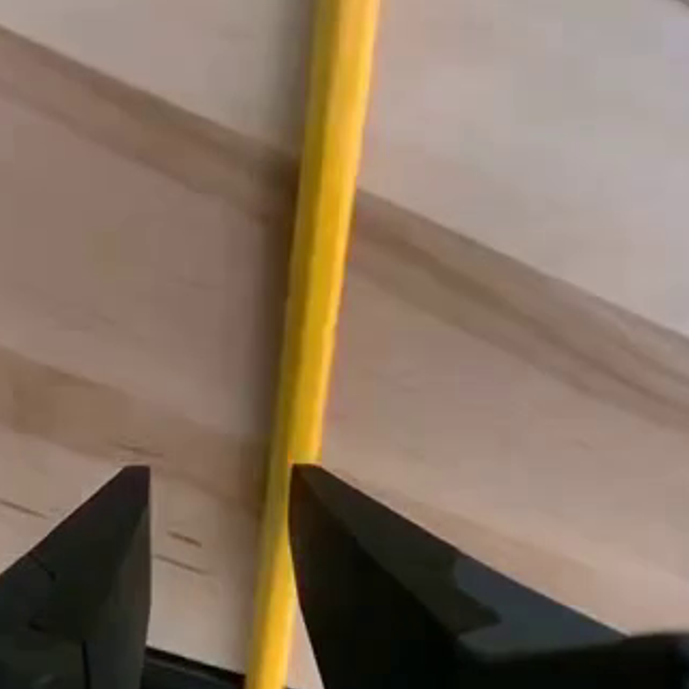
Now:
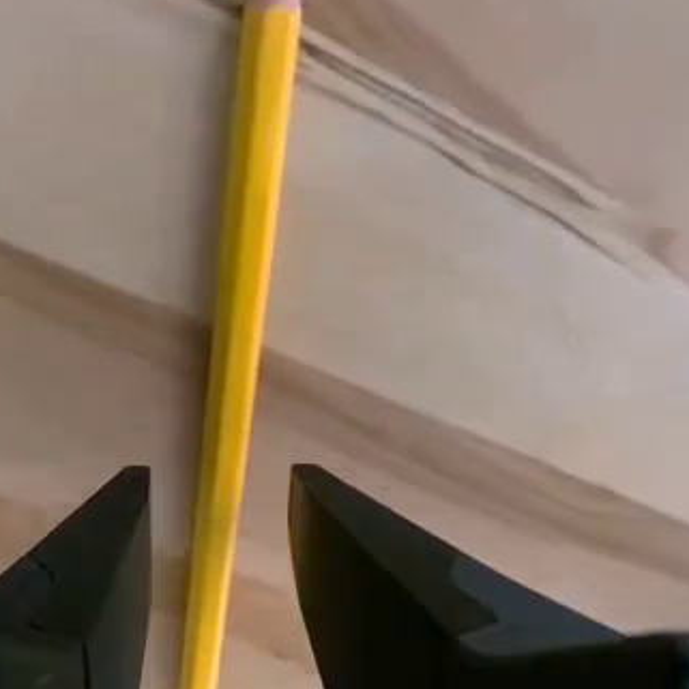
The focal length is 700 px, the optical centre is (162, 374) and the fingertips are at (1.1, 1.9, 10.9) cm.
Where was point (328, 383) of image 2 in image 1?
[432, 234]
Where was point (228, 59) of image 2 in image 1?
out of view
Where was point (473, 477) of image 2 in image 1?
[598, 354]
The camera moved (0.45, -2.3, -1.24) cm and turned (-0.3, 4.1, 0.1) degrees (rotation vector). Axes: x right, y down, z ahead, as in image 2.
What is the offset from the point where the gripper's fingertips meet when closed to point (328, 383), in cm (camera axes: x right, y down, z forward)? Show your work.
Match in image 1: (432, 234)
Lens distortion: small
With the camera's turn undone = (432, 234) rotated by (0.3, -4.1, -0.1) degrees = (376, 233)
Shift in y = 233 - 383 = -150 px
Pixels from centre = 233 - 374 = -141 px
Depth = (focal length × move down - pixels from centre × move ahead) / shift = (700 × (-2.3) - (-141) × (-1.24)) / (-150) = (-1610 - 174.84) / (-150) = -1784.84 / (-150) = 11.9 cm
Right of the camera = (x - centre x) × depth / focal length = (328 - 162) × 11.9 / 700 = 2.8 cm
Down from the camera = (y - centre y) × depth / focal length = (383 - 374) × 11.9 / 700 = 0.2 cm
Offset = (right, down, depth) - fingertips = (2.8, 0.2, 11.9) - (1.1, 1.9, 10.9) = (1.7, -1.7, 1.0) cm
Between the fingers? no
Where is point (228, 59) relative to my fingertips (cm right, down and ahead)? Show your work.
Match in image 1: out of view, so can't triangulate
Depth ≈ 9.4 cm
Right of the camera = (x - centre x) × depth / focal length = (228 - 162) × 9.4 / 700 = 0.9 cm
Down from the camera = (y - centre y) × depth / focal length = (59 - 374) × 9.4 / 700 = -4.2 cm
Offset = (right, down, depth) - fingertips = (0.9, -4.2, 9.4) - (1.1, 1.9, 10.9) = (-0.2, -6.1, -1.5) cm
Between the fingers? no
